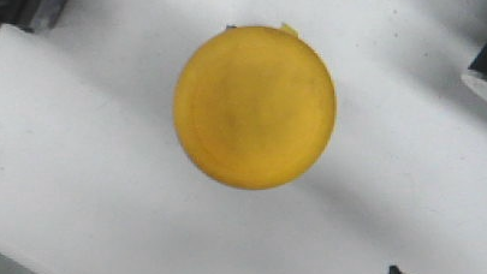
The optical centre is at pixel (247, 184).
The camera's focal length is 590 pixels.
Compute the position of the yellow button relative to the camera in millimeters. Axis convention: x right, y down, z forward. Answer: 2, -21, 134
